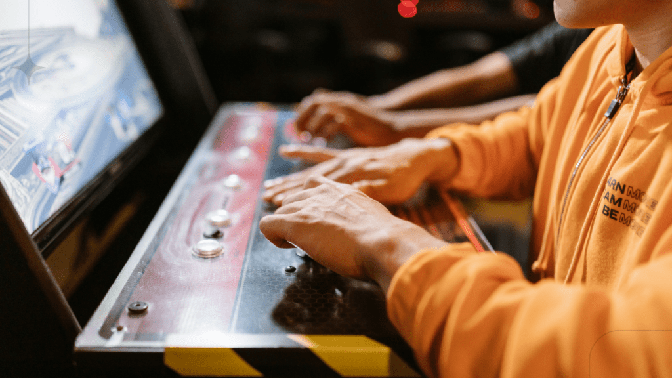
Input: What's the length of the vector from the hoodie zipper @ (599, 132) to the arcade control panel @ (246, 278)?
A. 394 mm B. 608 mm
Output: A
Input: How far away from the viewer does the hoodie zipper sit?
A. 1258 mm B. 633 mm
Output: B
